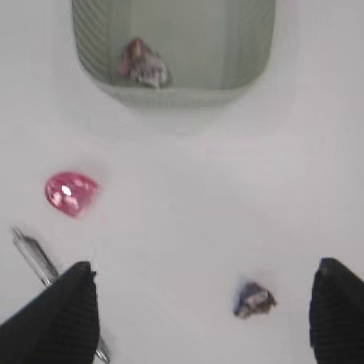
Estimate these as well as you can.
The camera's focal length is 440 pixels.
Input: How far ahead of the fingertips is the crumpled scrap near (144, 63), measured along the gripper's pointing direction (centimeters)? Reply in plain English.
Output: For the fingertips to be even with the crumpled scrap near (144, 63), the arm must advance 32 centimeters.
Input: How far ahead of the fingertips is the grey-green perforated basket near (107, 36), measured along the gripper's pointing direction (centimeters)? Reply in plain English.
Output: For the fingertips to be even with the grey-green perforated basket near (107, 36), the arm must advance 33 centimeters.
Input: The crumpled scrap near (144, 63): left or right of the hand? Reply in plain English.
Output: In this image, the crumpled scrap near (144, 63) sits on the gripper's left.
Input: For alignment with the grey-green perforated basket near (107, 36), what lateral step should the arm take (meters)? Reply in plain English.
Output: The left/right displacement of the grey-green perforated basket near (107, 36) relative to the tool tip is 0.08 meters left.
